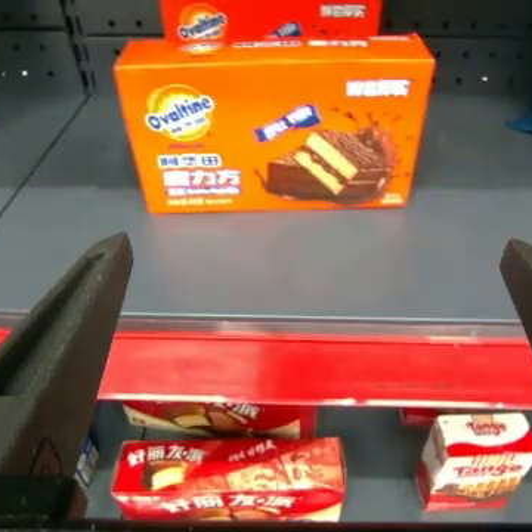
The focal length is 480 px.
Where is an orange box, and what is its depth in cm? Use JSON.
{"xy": [274, 124], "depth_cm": 28.3}
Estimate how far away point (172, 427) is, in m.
0.611
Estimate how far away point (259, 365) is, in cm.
26.0
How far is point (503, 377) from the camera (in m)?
0.259
